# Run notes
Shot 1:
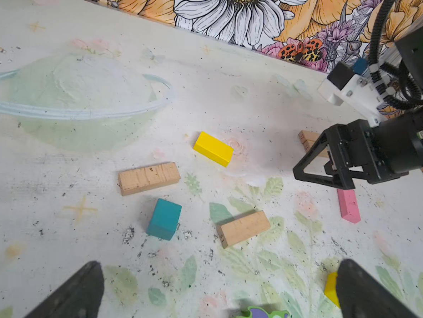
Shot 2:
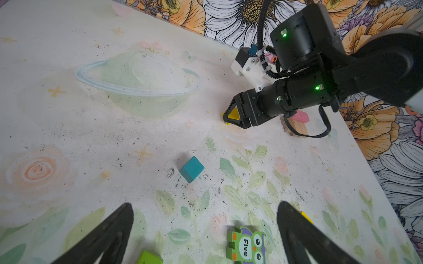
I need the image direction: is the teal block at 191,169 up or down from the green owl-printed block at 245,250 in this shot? up
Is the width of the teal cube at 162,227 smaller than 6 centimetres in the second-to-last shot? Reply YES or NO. YES
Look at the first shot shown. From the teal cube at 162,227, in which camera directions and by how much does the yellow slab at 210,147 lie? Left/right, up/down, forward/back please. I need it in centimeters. 4.7 centimetres to the right, 7.9 centimetres up, 11.6 centimetres forward
